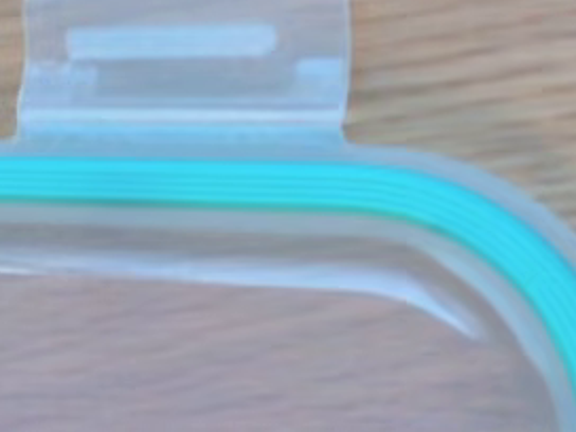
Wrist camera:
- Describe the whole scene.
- A rounded corner of a transparent lid fills most of the view, with a bright turquoise band running along its edge. A clear flap with a slot-like shape sticks up from the top edge. The brown wood-grain surface shows around the lid and through it, and the picture is a little blurry.
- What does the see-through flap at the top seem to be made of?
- It looks like clear plastic.
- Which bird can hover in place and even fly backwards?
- A hummingbird
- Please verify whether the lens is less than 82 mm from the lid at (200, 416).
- Nope
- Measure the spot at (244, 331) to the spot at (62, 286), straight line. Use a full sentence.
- From the spot at (244, 331) to the spot at (62, 286) it is 29 mm.
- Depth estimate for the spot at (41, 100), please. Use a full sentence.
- Seen from the camera, the spot at (41, 100) lies at a depth of 189 mm.
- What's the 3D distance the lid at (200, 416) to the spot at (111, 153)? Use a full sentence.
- The real-world distance between the lid at (200, 416) and the spot at (111, 153) is approximately 40 mm.
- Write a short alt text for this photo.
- Close-up of a clear lid with a bright turquoise seal and a locking flap, lying on a wood-grain surface.
